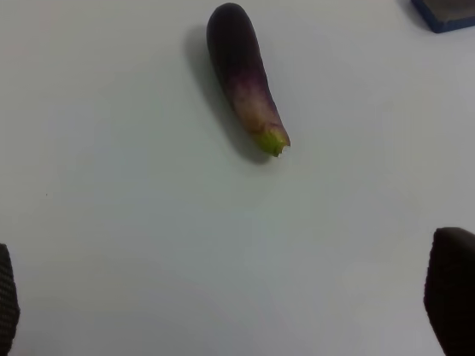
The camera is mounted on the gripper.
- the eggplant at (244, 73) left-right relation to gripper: Right
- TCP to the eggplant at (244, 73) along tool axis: 0.307 m
